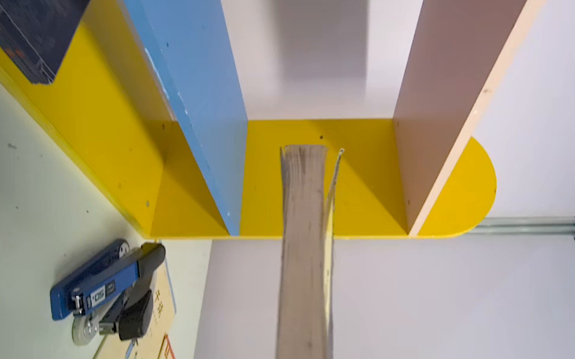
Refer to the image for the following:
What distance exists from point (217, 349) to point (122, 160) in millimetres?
538

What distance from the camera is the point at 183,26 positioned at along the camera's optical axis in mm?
364

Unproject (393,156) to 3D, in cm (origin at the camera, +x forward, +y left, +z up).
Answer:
(63.7, -16.9, 3.5)

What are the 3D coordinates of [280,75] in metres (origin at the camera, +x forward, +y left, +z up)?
(0.740, 0.012, 0.182)

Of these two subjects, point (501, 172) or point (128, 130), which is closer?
point (128, 130)

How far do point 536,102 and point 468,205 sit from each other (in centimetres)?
29.6

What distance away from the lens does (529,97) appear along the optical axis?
0.725 meters

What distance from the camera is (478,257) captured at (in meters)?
0.982

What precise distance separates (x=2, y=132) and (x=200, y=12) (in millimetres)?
208

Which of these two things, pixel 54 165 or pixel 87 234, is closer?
pixel 54 165

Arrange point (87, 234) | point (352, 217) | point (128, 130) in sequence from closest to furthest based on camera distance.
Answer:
1. point (87, 234)
2. point (128, 130)
3. point (352, 217)

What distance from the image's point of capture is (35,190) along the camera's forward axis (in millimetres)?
388

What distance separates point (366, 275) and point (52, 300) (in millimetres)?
719

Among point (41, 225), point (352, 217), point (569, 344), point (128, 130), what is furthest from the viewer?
point (569, 344)

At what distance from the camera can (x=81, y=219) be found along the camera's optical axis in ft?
1.534

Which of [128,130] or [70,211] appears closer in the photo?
[70,211]

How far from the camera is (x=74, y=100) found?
430 mm

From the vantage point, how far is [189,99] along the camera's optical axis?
376 millimetres

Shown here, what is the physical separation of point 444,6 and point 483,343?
2.462 feet

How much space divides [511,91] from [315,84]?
35.8 centimetres

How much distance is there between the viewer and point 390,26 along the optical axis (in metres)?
0.656

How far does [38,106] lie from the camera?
0.374 meters

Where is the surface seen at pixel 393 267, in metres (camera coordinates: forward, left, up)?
(0.988, -0.258, -0.198)
